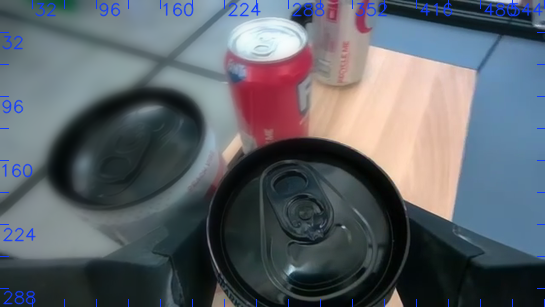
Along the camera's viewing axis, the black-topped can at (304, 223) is 8cm out.
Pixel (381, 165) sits 27cm from the camera.
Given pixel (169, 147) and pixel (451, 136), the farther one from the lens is pixel (451, 136).
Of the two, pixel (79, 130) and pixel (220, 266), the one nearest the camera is pixel (220, 266).
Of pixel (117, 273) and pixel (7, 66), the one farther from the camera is pixel (7, 66).
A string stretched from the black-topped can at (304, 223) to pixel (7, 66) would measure 264cm.
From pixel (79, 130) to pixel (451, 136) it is 33cm.
